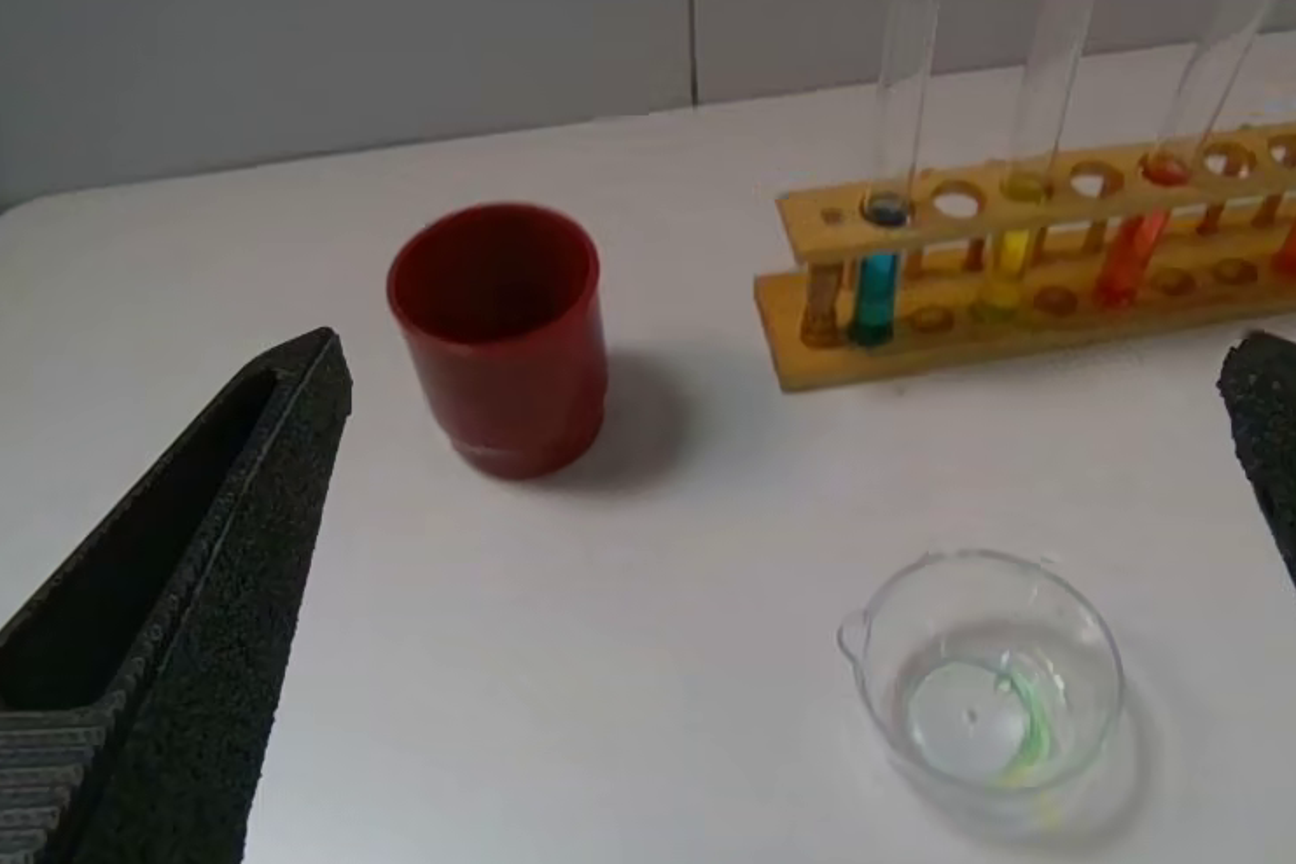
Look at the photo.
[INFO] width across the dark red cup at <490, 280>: 7.4 centimeters
